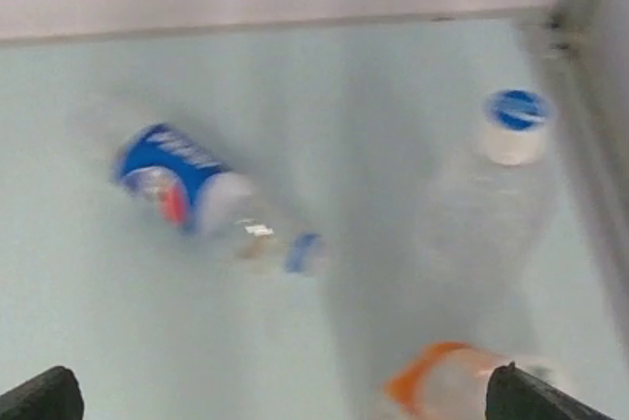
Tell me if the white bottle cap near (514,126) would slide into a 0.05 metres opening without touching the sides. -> yes
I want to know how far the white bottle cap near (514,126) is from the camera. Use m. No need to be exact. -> 0.30 metres
